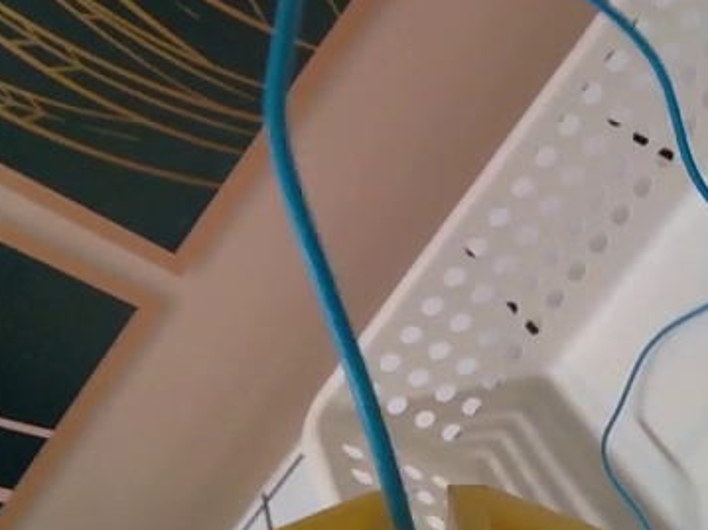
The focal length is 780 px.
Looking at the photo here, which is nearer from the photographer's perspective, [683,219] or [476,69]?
[683,219]

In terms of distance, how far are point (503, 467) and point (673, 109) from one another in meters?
0.16

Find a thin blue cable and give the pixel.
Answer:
(298, 213)

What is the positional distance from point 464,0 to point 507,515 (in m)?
0.43

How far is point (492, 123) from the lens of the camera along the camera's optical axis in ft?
1.63

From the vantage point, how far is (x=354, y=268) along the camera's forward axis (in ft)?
1.71

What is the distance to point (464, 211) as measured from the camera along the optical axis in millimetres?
296

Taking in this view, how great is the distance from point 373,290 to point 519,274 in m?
0.22

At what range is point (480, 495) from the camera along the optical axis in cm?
8.6

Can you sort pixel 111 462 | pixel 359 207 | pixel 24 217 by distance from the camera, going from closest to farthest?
1. pixel 24 217
2. pixel 359 207
3. pixel 111 462

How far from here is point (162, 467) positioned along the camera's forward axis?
0.56 metres

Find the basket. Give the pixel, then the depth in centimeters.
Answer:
(610, 213), 31.5 centimeters

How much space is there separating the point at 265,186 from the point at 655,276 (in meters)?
0.26

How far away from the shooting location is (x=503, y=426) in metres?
0.34

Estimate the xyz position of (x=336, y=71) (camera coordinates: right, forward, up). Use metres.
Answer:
(-0.010, 0.468, 0.117)

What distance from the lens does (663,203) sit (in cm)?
31.6

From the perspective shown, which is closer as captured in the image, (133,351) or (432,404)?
(432,404)

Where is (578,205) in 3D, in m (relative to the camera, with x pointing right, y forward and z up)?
(0.091, 0.309, 0.024)

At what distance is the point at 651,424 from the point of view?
279 mm
